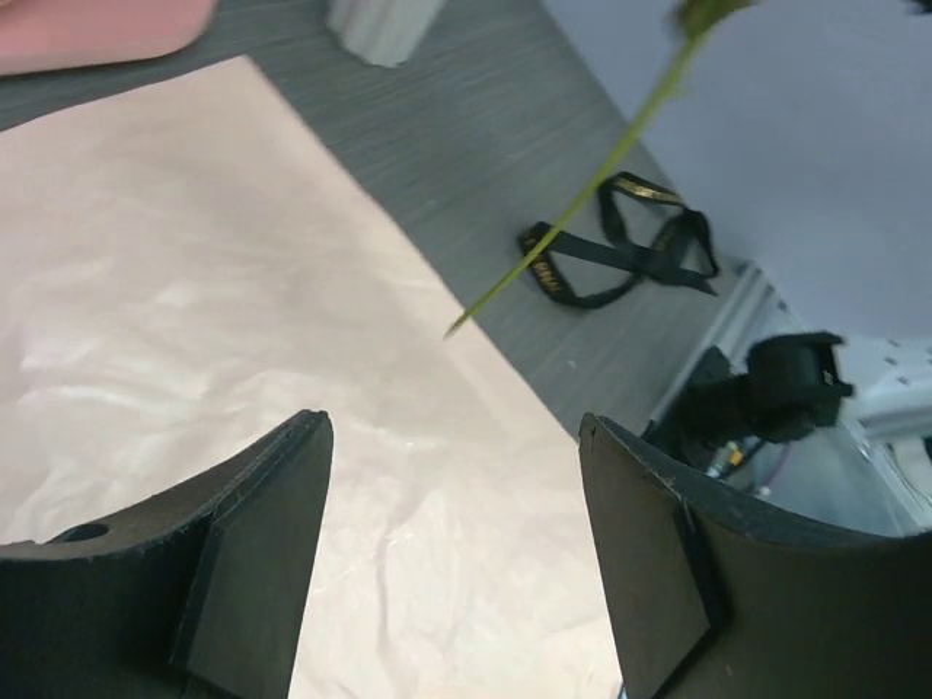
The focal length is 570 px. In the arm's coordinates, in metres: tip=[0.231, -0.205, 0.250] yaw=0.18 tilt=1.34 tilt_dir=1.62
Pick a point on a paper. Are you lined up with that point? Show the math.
Paper: pixel (206, 283)
Spot straight below the gripper: (251, 526)
Gap right in the image ≈ -0.051 m
Gap up in the image ≈ 0.149 m
Image right, in the arm's axes = (cos(yaw), sin(yaw)) = (cos(0.18), sin(0.18)) = (0.984, 0.179)
Image up, in the arm's axes = (-sin(yaw), cos(yaw)) = (-0.179, 0.984)
Move = gap right × image right + gap up × image up = -0.051 × (0.984, 0.179) + 0.149 × (-0.179, 0.984) = (-0.077, 0.137) m
New position = tip + move = (0.231, -0.205) + (-0.077, 0.137) = (0.154, -0.068) m
Distance to move = √((-0.077)² + 0.137²) = 0.157 m
Lined up (within 0.02 m)? 0.157 ≥ 0.02, so no
